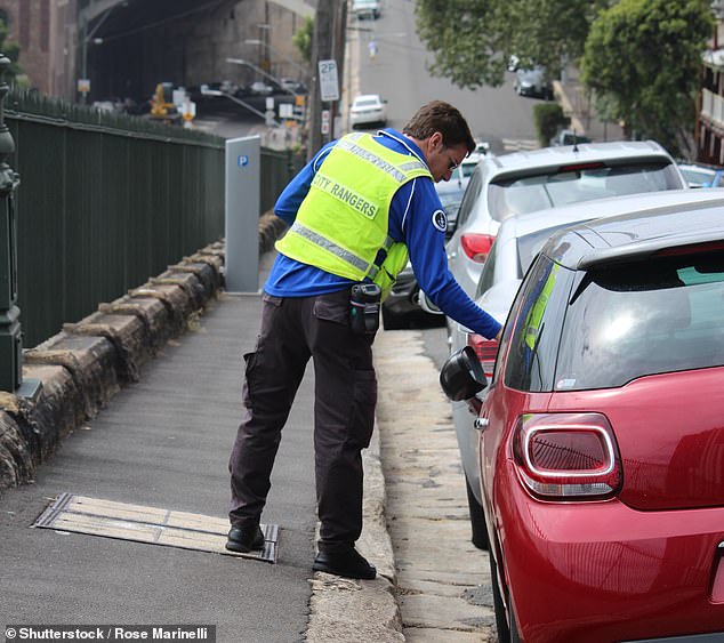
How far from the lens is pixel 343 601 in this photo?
5.56m

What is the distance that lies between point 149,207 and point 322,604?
8980mm

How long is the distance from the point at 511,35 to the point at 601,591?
5358 centimetres

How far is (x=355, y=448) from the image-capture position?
5918 millimetres

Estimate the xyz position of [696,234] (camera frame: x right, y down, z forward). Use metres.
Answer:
(0.88, -0.23, 4.13)

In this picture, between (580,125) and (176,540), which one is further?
(580,125)

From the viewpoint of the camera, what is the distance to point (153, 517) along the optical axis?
6453mm

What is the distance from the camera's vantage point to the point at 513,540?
3990 mm

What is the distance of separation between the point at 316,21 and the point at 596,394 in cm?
2206

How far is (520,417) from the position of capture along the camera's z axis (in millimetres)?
4121

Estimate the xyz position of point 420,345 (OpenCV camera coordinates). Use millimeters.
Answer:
(548, 224, 14695)

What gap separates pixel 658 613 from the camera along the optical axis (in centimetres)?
365

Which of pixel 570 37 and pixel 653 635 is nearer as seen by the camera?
pixel 653 635

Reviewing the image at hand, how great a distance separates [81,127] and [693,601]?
751 cm

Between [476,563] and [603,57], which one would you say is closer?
[476,563]

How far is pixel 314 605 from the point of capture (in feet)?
17.9

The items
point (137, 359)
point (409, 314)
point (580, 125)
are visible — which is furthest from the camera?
point (580, 125)

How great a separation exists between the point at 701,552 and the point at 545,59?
5127 cm

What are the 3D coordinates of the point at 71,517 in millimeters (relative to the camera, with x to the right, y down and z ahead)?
(-1149, 777, 6234)

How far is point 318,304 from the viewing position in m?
5.82

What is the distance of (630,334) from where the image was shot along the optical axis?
3982 millimetres

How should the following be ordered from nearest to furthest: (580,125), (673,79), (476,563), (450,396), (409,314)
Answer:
(450,396) < (476,563) < (409,314) < (673,79) < (580,125)

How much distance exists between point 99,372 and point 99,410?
0.23 meters
